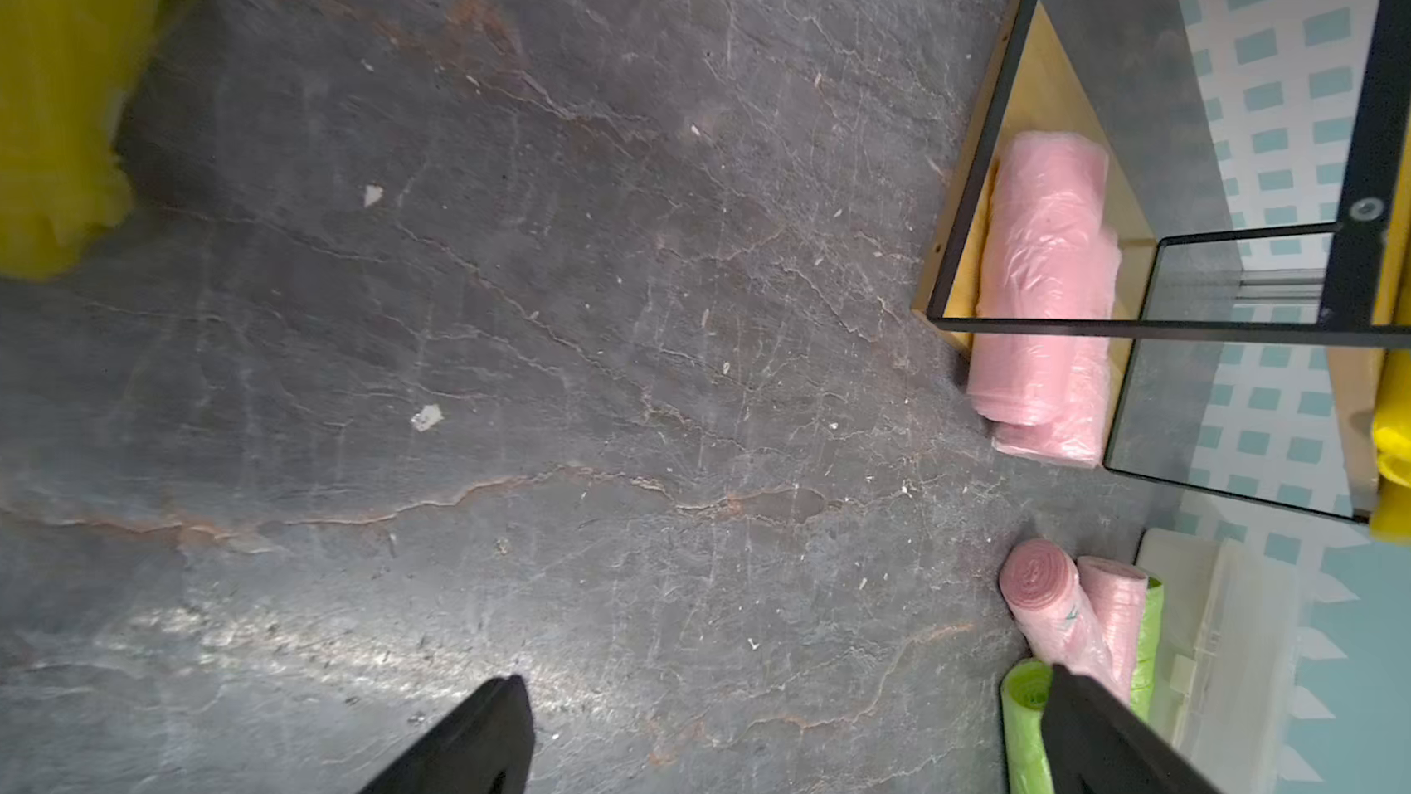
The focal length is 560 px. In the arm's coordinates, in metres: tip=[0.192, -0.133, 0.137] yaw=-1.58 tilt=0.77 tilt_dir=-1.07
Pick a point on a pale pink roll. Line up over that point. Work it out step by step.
Pale pink roll: at (1045, 221)
Where the gripper would land: (539, 521)
Error right in the picture ≈ 0.246 m
Error up in the picture ≈ 0.113 m
Picture right, in the arm's axes = (cos(yaw), sin(yaw)) = (cos(-1.58), sin(-1.58)) = (-0.009, -1.000)
Picture up, in the arm's axes = (-sin(yaw), cos(yaw)) = (1.000, -0.009)
Move = error right × picture right + error up × picture up = 0.246 × (-0.009, -1.000) + 0.113 × (1.000, -0.009) = (0.111, -0.247) m
New position = tip + move = (0.192, -0.133) + (0.111, -0.247) = (0.303, -0.380) m
Length of the move = √(0.111² + (-0.247)²) = 0.271 m
Lined up to begin with (within 0.02 m)? 0.271 ≥ 0.02, so no
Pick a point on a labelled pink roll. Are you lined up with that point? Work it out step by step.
Labelled pink roll: at (1067, 443)
Where the gripper would land: (539, 521)
Error right in the picture ≈ 0.278 m
Error up in the picture ≈ -0.001 m
Picture right, in the arm's axes = (cos(yaw), sin(yaw)) = (cos(-1.58), sin(-1.58)) = (-0.009, -1.000)
Picture up, in the arm's axes = (-sin(yaw), cos(yaw)) = (1.000, -0.009)
Move = error right × picture right + error up × picture up = 0.278 × (-0.009, -1.000) + (-0.001) × (1.000, -0.009) = (-0.004, -0.278) m
New position = tip + move = (0.192, -0.133) + (-0.004, -0.278) = (0.188, -0.411) m
Length of the move = √((-0.004)² + (-0.278)²) = 0.278 m
Lined up (within 0.02 m)? 0.278 ≥ 0.02, so no
